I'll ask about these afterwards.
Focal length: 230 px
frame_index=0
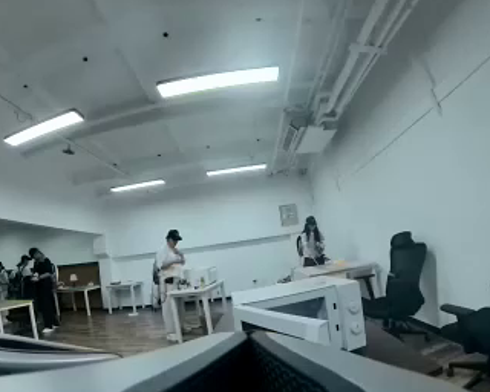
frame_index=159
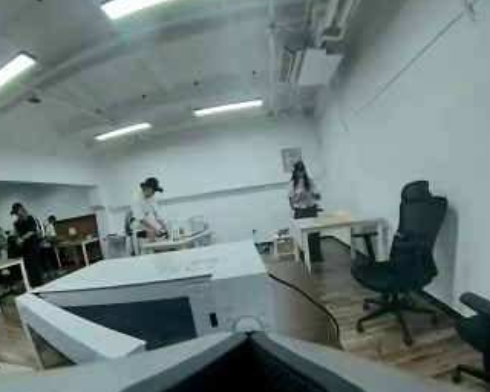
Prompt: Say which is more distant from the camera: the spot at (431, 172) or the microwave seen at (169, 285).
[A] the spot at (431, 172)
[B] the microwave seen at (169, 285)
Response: [A] the spot at (431, 172)

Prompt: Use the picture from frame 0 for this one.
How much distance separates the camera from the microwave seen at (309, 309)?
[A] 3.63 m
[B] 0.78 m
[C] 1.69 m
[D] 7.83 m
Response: [B] 0.78 m

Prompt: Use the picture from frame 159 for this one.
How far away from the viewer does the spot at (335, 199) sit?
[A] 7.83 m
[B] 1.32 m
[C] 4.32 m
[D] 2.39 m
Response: [C] 4.32 m

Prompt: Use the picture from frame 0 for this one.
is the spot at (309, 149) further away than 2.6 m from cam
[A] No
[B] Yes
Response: [B] Yes

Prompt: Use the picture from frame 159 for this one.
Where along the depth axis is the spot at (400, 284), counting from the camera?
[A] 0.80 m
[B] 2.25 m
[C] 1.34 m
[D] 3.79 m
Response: [C] 1.34 m

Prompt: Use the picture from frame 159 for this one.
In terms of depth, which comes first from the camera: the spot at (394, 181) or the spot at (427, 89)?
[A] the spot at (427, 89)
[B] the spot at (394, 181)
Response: [A] the spot at (427, 89)

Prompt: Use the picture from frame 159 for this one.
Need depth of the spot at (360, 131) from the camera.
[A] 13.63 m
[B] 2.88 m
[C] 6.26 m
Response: [B] 2.88 m

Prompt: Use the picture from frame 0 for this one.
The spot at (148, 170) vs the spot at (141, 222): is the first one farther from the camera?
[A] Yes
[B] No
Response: [B] No

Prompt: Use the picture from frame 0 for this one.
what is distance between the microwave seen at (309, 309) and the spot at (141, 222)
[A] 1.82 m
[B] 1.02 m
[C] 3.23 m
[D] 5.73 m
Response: [D] 5.73 m

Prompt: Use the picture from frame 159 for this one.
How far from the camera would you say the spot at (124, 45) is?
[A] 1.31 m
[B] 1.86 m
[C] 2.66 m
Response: [C] 2.66 m

